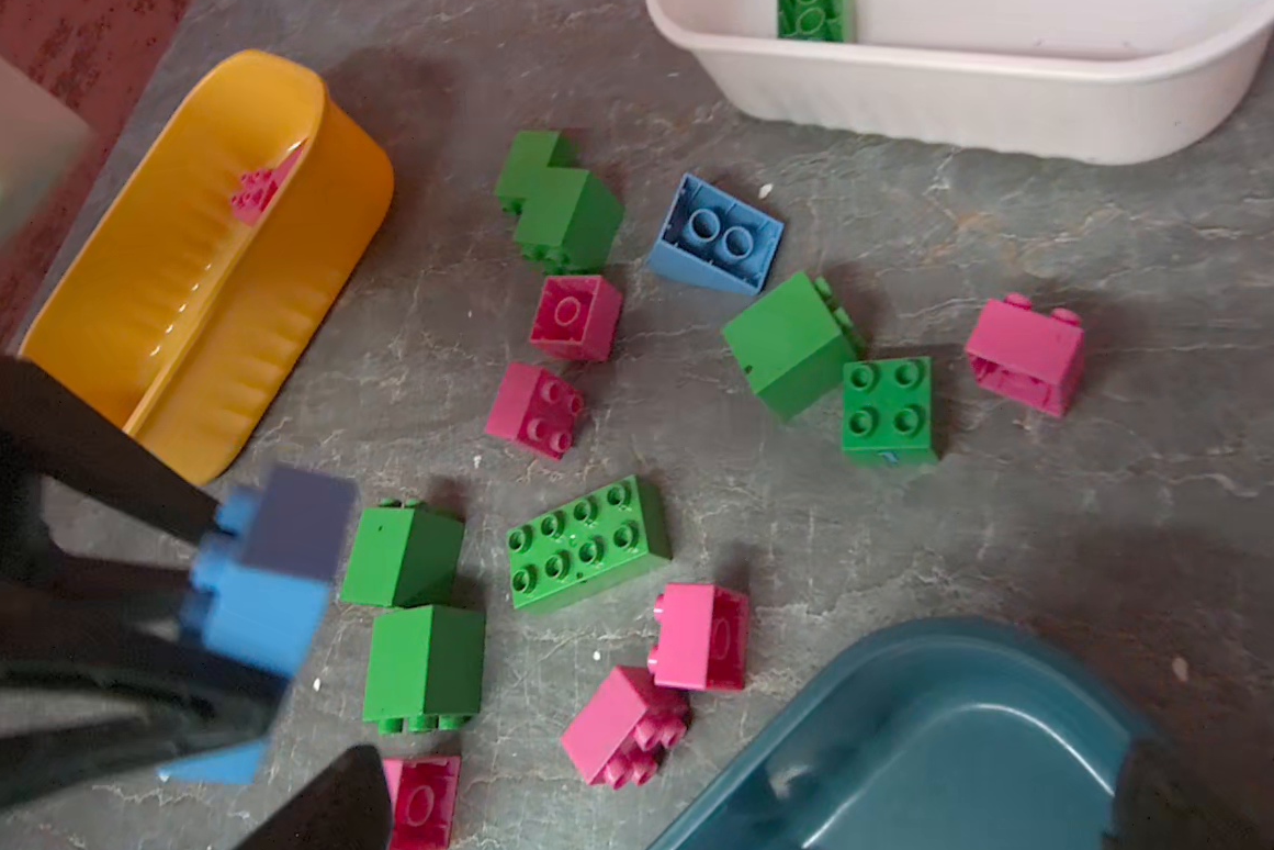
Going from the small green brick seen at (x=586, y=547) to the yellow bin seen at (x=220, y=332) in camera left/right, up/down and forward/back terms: 21 cm to the left, 8 cm up and 10 cm forward.
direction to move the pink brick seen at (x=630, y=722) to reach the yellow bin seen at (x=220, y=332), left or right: left
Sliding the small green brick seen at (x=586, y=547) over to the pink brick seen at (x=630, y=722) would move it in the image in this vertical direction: down.
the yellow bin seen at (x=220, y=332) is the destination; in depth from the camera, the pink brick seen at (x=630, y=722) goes farther
